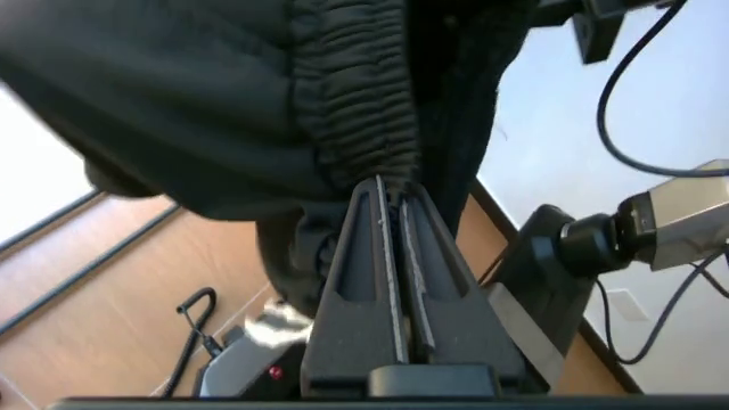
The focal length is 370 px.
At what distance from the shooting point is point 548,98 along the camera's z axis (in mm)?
1312

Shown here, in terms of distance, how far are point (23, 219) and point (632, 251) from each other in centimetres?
130.9

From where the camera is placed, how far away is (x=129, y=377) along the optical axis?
94.8 centimetres

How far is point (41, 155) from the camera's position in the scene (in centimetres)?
100.6

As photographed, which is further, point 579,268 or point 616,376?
point 616,376

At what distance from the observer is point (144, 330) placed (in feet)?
3.25

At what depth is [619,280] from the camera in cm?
154.8

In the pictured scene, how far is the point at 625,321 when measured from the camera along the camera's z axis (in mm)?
1627

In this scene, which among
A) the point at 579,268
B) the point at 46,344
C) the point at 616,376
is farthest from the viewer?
the point at 616,376

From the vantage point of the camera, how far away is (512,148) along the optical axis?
59.63 inches

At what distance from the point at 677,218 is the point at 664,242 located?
32 mm

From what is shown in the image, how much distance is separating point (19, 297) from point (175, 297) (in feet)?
1.12

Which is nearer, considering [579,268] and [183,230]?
[579,268]

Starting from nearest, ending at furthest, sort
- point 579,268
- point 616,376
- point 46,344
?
point 579,268 → point 46,344 → point 616,376

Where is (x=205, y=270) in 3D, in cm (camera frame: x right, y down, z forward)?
(-46.2, 19.8, 111.2)

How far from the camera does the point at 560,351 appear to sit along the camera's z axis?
50.6cm

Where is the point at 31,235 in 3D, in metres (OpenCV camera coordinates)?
(-0.838, 0.078, 0.939)

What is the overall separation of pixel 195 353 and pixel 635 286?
1.68m

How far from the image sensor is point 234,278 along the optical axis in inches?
45.01

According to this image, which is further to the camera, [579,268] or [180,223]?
[180,223]

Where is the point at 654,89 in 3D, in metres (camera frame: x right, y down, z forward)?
(0.899, -0.352, 1.107)

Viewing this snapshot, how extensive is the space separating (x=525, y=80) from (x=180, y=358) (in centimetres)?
143.6

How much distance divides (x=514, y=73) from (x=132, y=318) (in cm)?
145.2
